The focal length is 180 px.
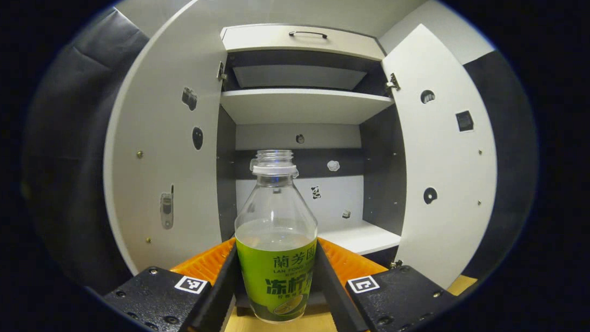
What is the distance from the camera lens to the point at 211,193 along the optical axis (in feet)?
0.969

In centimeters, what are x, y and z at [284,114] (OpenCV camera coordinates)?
(-3.0, -18.1, 51.4)

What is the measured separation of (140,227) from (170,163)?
0.096 meters

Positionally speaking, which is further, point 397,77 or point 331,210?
point 331,210

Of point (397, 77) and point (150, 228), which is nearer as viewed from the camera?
point (150, 228)

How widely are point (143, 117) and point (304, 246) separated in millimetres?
185

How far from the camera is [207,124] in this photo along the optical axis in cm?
28.0

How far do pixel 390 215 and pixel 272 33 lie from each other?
68.7 cm

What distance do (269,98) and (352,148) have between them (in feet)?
1.225

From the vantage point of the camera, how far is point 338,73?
1.681ft

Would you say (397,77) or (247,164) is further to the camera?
(247,164)

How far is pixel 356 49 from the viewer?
0.372 meters

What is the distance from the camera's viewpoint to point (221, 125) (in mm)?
405

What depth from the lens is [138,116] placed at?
0.334 ft

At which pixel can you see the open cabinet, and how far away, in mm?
(305, 107), 464 mm

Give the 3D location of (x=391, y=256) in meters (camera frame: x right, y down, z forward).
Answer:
(0.282, 0.289, 0.368)

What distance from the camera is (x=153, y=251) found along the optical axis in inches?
4.24

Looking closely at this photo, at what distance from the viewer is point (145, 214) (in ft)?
0.363
